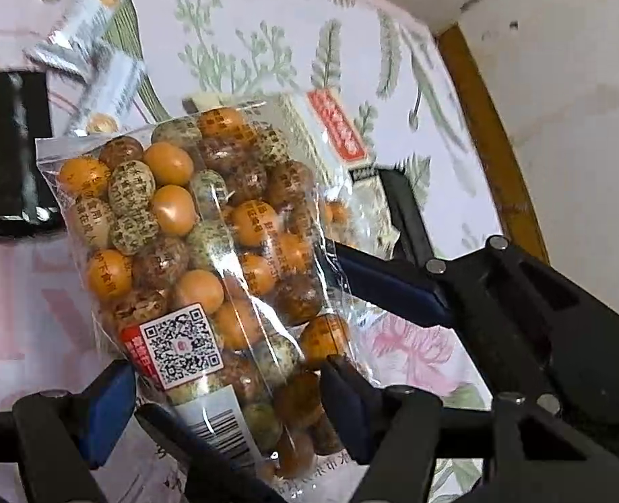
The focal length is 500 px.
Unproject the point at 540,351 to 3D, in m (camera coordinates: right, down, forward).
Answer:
(0.072, 0.030, 0.141)

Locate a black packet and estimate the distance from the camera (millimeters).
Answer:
[11,159], 253 millimeters

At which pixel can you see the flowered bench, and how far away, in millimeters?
(287,38), 467 millimeters

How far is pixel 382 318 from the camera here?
42.3 cm

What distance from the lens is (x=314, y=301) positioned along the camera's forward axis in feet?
0.54

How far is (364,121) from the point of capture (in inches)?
19.21

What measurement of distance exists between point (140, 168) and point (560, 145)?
169.6 cm

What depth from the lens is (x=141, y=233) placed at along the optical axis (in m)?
0.14

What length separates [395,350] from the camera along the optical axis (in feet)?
1.38

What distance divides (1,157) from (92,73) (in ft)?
0.31

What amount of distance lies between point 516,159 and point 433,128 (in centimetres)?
125.1

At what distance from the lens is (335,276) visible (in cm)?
17.2

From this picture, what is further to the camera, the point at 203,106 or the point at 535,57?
the point at 535,57

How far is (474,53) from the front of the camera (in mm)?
1751

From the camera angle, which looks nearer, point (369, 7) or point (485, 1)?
point (369, 7)

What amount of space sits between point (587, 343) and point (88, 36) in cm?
34.0

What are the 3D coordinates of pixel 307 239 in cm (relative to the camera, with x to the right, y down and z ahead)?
(-0.1, -0.4, 16.9)

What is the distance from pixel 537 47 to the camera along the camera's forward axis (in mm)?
1555

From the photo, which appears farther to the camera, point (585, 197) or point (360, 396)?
point (585, 197)
